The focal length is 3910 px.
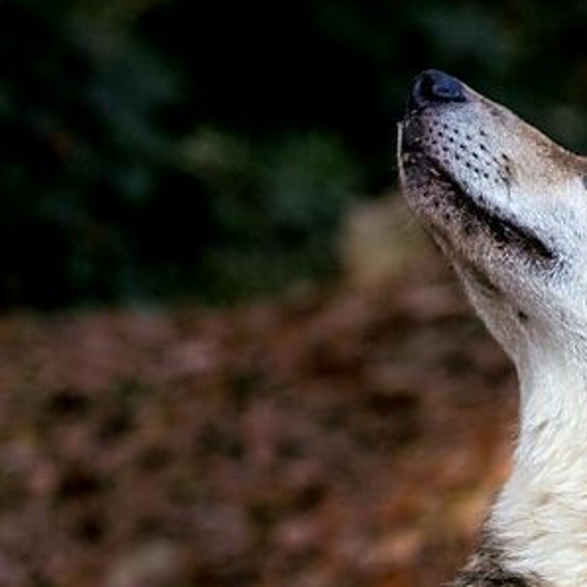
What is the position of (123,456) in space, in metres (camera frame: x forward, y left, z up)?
(24.80, 1.08, -1.03)

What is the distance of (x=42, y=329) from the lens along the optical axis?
31.2 meters

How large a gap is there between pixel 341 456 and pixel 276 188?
12.1 meters

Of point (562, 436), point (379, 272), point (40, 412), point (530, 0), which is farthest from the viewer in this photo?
point (530, 0)

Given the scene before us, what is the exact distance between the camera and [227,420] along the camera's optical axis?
2556 cm

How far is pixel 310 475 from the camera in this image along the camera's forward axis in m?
23.6

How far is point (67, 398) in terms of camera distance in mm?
26679

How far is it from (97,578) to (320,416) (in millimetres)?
3733

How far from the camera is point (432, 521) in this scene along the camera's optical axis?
20.7 m

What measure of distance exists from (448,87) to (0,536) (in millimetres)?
13244

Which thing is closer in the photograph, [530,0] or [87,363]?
[87,363]

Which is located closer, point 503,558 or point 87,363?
point 503,558

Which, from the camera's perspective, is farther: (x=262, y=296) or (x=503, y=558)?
(x=262, y=296)

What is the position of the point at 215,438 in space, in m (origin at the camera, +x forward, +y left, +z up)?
(25.07, 0.50, -0.93)

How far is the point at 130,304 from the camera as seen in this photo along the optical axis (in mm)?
33895

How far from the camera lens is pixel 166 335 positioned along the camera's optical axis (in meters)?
30.1

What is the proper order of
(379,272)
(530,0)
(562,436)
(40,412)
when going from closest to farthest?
1. (562,436)
2. (40,412)
3. (379,272)
4. (530,0)

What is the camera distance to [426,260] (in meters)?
30.7

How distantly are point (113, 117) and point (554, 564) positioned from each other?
25017 mm

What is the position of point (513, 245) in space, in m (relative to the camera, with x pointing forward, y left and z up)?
(9.54, -0.54, 0.12)

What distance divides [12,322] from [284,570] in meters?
10.6

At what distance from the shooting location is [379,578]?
20.2 metres

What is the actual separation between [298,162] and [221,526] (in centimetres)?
1407
